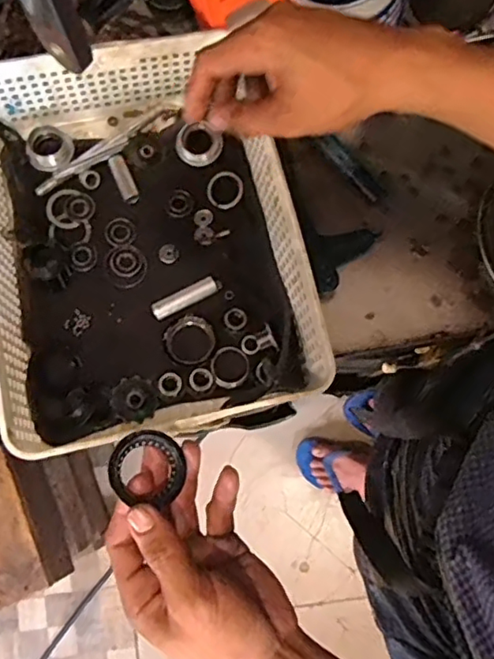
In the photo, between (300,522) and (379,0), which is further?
(300,522)

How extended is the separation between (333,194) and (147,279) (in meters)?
0.194

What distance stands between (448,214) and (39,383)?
0.401 m

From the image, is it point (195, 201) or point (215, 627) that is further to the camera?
point (195, 201)

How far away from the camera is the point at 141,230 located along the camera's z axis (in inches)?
21.04

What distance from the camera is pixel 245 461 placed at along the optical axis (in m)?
1.356

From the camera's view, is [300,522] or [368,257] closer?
[368,257]

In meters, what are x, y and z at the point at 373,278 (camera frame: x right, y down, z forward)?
(0.119, -0.049, 0.552)

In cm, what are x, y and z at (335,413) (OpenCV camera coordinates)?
(19.9, 18.6, 132.6)

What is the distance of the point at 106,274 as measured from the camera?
521mm

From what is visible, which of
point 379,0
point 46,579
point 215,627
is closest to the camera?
point 215,627

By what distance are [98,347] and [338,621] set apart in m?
1.050

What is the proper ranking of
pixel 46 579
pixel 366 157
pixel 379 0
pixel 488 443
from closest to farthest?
1. pixel 488 443
2. pixel 379 0
3. pixel 366 157
4. pixel 46 579

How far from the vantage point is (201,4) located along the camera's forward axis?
482 millimetres

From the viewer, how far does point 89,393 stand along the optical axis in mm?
487

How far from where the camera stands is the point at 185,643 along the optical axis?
345 millimetres

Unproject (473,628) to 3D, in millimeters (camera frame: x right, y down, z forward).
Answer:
(131, 173, 350)

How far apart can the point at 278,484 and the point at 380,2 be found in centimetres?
106.4

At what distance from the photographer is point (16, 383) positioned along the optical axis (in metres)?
0.453

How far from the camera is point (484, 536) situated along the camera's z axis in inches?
13.65

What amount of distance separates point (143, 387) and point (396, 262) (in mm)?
259

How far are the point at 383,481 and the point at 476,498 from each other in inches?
6.65

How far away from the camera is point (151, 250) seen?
532 millimetres
